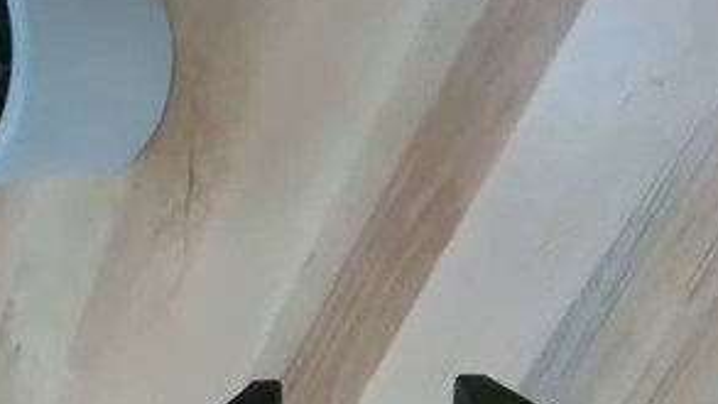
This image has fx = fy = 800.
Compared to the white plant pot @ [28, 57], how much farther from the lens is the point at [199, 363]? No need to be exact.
3in.

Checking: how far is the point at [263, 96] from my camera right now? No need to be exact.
12in.

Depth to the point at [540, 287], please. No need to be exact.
10in.

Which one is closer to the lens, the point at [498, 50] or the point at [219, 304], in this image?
The point at [498, 50].

